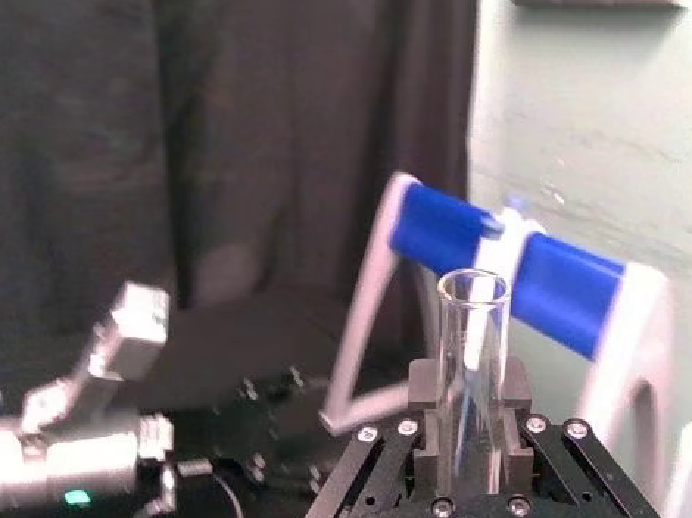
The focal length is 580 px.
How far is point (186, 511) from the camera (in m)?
0.500
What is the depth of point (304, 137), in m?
0.879
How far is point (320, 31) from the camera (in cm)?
84.2
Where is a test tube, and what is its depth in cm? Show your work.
Pixel: (473, 295)
Opposite edges: (439, 383), (501, 383)
Size in pixels = 501 - 439 = 62 px
Physical size ≈ 1.5 cm
Distance = focal length · physical size / size in pixels = 580 · 1.5 / 62 = 14.0 cm
